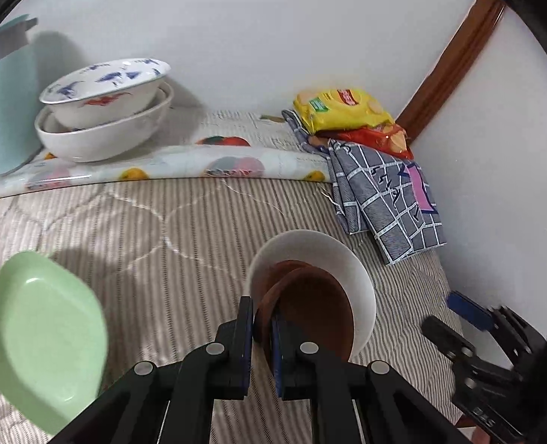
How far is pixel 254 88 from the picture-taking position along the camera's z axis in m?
0.386

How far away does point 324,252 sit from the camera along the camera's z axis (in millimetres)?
217

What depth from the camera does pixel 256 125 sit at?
1.278 ft

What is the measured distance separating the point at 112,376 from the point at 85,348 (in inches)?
1.35

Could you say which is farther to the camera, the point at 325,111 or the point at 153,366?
the point at 325,111

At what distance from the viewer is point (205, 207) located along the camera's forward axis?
25.5 cm

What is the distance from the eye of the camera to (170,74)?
0.305m

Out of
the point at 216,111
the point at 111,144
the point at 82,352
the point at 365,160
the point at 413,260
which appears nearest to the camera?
the point at 82,352

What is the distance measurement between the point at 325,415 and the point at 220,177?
0.920ft

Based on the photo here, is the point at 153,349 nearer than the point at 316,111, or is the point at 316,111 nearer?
the point at 153,349

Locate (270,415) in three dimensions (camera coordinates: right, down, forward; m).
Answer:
(0.000, 0.171, 0.153)

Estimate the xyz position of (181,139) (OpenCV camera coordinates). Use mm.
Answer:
(-132, -125, 306)

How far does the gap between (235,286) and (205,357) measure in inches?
5.95

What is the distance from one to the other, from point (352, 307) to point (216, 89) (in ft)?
1.317

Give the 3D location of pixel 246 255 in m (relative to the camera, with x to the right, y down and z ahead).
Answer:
(-0.028, 0.036, 0.240)

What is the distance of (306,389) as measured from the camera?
0.061 m

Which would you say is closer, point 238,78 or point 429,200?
point 238,78

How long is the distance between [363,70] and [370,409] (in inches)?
21.52

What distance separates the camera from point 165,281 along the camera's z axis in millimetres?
193

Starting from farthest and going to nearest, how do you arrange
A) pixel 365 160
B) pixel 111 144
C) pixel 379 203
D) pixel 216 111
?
pixel 216 111 → pixel 365 160 → pixel 379 203 → pixel 111 144

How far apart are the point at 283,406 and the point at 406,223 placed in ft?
1.079

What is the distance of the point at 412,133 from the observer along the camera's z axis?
53.5cm

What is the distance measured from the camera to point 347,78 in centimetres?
41.0
